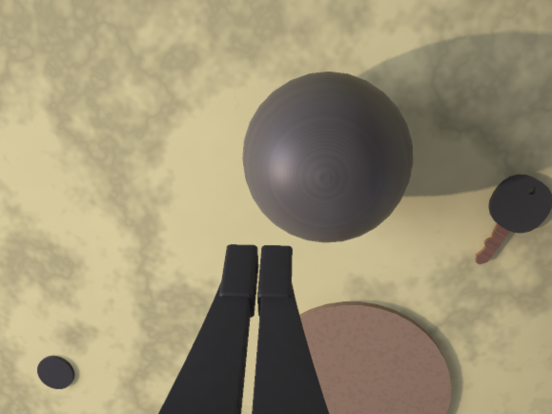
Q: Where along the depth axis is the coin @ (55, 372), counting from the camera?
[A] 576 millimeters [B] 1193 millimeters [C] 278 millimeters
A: [C] 278 millimeters
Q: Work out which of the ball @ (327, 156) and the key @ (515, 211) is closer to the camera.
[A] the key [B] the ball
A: [B] the ball
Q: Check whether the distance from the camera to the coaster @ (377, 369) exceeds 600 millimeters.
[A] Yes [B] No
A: [B] No
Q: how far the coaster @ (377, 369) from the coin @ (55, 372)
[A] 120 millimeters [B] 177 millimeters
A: [B] 177 millimeters
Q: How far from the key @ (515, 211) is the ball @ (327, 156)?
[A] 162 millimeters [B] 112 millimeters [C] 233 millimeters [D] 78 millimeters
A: [B] 112 millimeters
